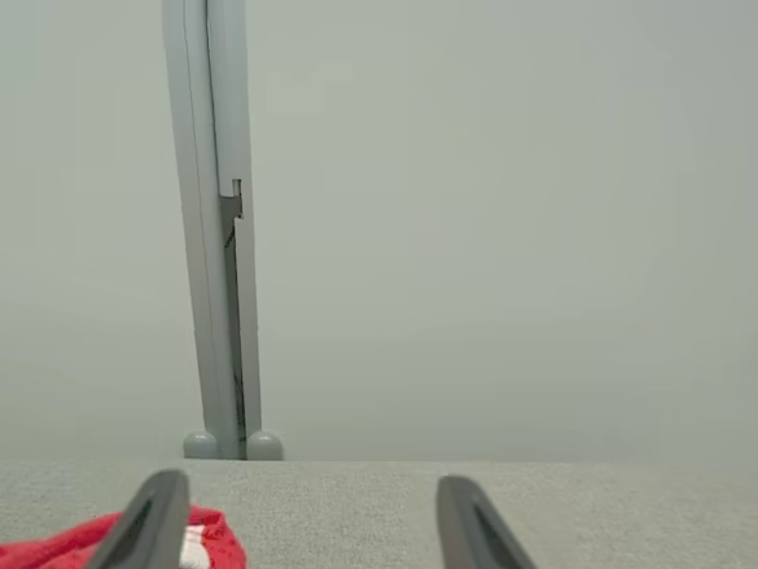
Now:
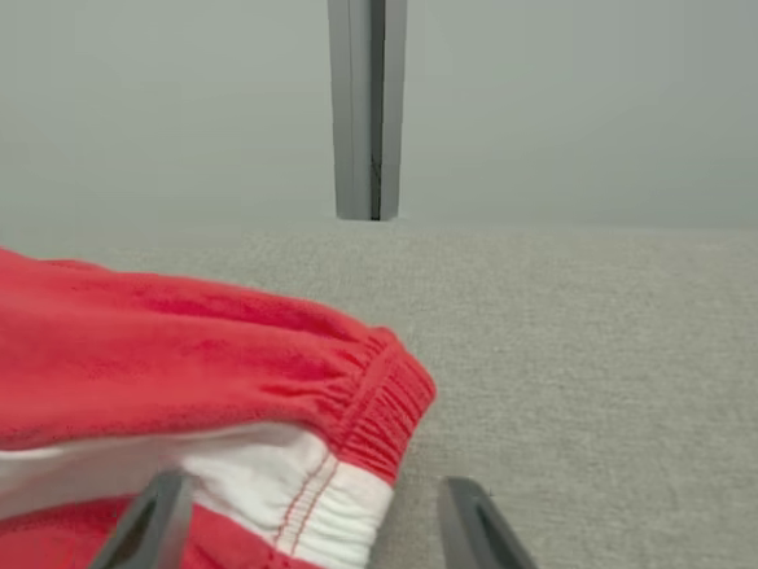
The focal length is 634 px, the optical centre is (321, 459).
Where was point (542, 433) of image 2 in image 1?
out of view
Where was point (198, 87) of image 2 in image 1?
[73, 323]
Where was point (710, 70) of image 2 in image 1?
[509, 313]
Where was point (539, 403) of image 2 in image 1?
out of view
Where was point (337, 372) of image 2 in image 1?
out of view
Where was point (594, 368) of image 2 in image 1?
out of view
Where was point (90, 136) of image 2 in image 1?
out of view
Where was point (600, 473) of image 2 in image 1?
out of view
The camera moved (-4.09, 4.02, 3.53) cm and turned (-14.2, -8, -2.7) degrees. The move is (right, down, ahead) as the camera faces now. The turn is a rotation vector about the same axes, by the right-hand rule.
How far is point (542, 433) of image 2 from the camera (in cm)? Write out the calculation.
Match in image 1: out of view, so can't triangulate
Depth by eye: about 20.2 cm
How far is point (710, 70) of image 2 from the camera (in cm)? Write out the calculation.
Match in image 1: (509, 313)
Lens distortion: too large to triangulate
Depth by eye: about 50.5 cm
